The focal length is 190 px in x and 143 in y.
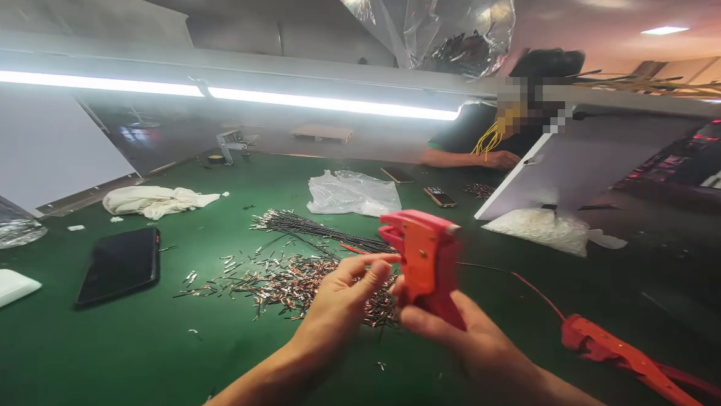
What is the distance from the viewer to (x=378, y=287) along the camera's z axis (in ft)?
0.562

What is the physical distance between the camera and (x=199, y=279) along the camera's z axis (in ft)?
0.989

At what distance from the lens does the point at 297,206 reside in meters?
0.512

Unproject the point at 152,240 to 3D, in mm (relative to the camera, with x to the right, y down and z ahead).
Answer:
(-374, 91, 346)

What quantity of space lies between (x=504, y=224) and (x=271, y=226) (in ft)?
1.775

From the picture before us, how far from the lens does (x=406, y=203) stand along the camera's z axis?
57.4cm

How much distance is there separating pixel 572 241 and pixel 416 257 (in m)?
0.499

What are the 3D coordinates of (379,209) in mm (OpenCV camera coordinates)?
(48, 24, 494)

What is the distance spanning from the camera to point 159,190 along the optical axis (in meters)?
0.440

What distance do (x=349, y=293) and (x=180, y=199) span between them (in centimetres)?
51.6

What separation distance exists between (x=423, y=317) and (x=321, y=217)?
0.375 metres

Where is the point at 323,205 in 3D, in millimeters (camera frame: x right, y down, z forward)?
(-92, 8, 483)

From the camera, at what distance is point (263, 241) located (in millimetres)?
386

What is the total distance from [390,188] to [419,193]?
101 mm

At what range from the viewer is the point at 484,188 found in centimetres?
71.8

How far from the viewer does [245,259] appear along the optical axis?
34.4cm

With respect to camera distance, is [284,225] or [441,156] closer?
[284,225]

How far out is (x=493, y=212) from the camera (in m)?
0.513

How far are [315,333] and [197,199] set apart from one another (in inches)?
20.62
